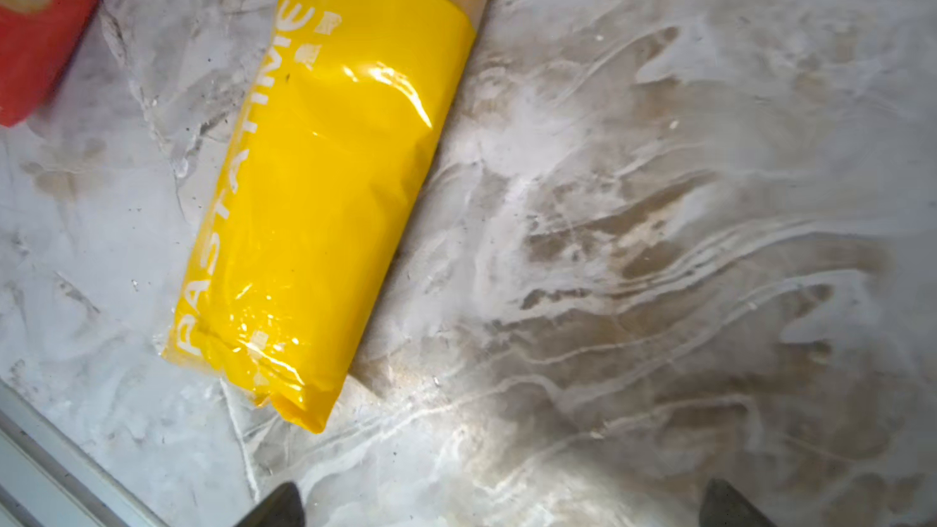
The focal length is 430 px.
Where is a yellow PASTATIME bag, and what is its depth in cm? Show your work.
Location: (337, 131)
Edges: (226, 158), (406, 221)
Size in pixels = √((406 − 226)² + (221 − 158)²) = 191 px
Physical size ≈ 6.9 cm
Depth = focal length × physical size / size in pixels = 430 × 6.9 / 191 = 15.5 cm
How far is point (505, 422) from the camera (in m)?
0.155
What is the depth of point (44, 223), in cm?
21.5
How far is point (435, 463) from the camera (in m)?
0.161
